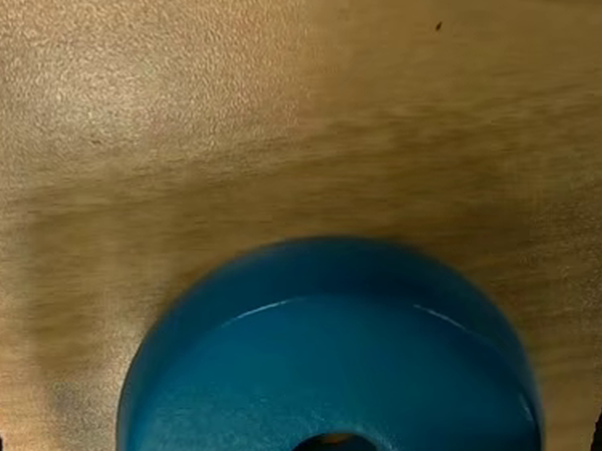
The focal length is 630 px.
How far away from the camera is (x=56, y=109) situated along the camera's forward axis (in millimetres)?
92

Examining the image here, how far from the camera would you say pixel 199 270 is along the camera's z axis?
0.332 feet

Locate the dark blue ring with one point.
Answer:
(333,442)

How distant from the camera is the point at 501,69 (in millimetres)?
92

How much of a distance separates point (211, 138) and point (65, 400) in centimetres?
5.4

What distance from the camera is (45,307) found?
0.337 ft

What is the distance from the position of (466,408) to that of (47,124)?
0.073 m

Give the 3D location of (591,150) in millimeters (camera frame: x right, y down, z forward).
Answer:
(45, -12, 97)

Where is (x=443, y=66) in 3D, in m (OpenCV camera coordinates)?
(0.021, -0.023, 0.092)

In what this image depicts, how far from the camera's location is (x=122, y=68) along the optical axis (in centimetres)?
9.0

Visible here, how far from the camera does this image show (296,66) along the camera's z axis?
0.298 feet

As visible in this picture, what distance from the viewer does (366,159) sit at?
0.096m

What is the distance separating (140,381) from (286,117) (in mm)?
44

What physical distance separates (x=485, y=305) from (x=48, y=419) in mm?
77

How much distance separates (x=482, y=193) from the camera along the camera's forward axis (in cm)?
9.9

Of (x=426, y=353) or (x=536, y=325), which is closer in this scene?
(x=426, y=353)
